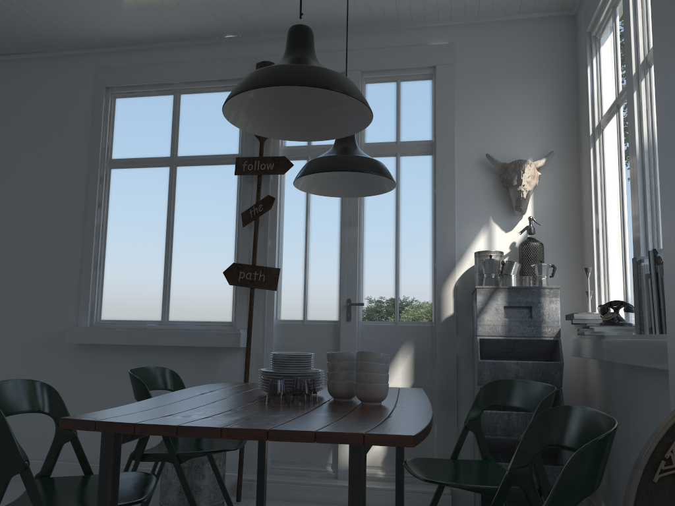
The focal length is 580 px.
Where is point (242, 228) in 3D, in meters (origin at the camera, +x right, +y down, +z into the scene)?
(-0.77, -0.28, 4.70)

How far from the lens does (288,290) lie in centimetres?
465

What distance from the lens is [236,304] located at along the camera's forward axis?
4.67 m

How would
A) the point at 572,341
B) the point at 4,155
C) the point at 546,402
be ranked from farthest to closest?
the point at 4,155
the point at 572,341
the point at 546,402

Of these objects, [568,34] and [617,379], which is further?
[568,34]

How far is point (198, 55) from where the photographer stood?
4984 millimetres

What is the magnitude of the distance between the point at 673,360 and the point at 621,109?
1979 millimetres

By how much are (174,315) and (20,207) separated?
173cm

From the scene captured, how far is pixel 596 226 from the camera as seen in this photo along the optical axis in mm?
3875

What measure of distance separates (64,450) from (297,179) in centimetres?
304

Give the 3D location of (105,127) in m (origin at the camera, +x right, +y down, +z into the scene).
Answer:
(-2.02, -1.19, 5.09)

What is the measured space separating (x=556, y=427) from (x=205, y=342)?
3.08 metres

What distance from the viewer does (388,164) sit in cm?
462

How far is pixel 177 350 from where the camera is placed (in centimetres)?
469

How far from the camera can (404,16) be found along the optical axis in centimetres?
455

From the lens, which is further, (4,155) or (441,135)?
(4,155)

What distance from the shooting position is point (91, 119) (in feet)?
16.7

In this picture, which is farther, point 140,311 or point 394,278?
point 140,311

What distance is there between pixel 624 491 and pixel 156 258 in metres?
3.75

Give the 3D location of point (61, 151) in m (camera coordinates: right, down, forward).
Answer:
(-2.41, -0.98, 5.11)

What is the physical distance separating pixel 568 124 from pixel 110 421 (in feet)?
12.6

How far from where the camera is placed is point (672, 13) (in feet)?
6.84

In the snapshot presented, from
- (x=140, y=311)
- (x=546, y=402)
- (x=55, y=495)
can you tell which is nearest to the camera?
(x=55, y=495)
